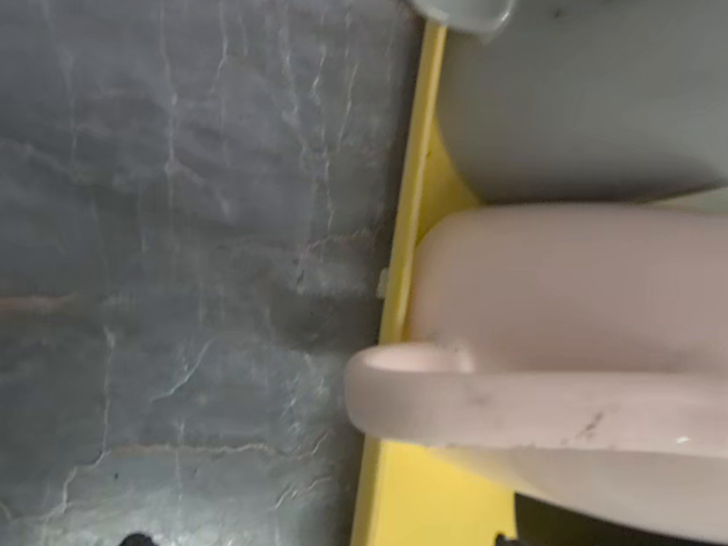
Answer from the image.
Q: What's the distance from my viewpoint to pixel <439, 259>?
A: Somewhere near 164 mm.
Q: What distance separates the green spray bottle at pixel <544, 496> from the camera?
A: There isn't a green spray bottle in this view.
